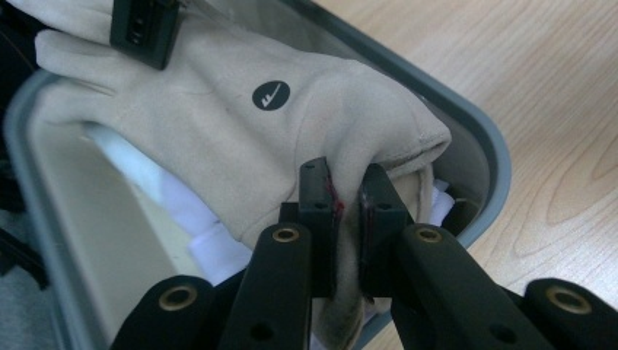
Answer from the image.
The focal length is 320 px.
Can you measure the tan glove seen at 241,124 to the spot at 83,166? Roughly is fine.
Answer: 157 millimetres
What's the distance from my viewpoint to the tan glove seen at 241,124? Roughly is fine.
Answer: 132 millimetres
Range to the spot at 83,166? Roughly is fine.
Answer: 220 millimetres
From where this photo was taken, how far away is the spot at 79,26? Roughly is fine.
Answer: 143 millimetres
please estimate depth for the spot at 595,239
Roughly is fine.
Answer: 172 millimetres
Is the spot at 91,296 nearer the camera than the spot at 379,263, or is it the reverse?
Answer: The spot at 379,263
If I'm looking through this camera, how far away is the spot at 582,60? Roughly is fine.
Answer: 212 millimetres
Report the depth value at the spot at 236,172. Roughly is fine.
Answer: 126 millimetres
